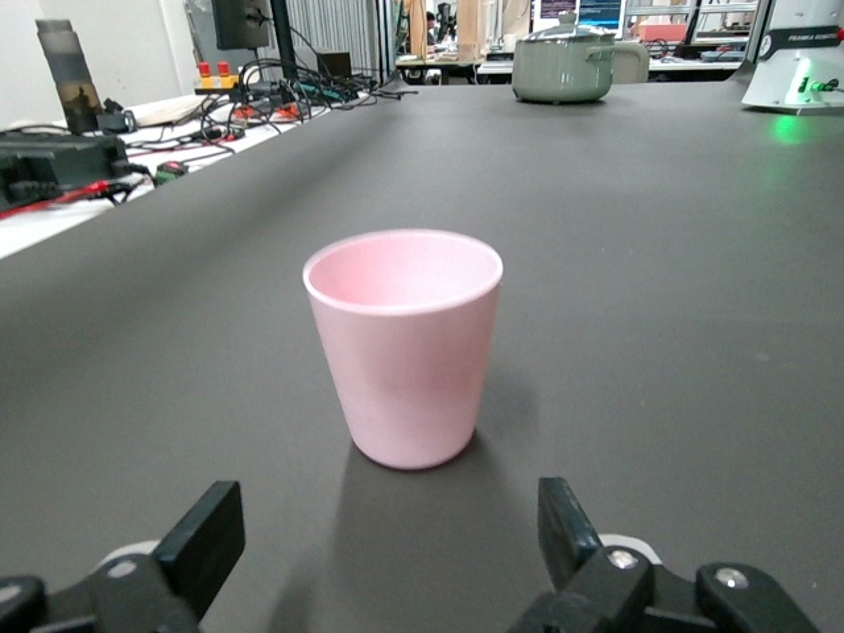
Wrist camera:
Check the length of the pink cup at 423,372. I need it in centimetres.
10.1 cm
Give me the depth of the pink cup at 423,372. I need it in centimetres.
18.1 cm
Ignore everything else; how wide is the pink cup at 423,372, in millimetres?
65 mm
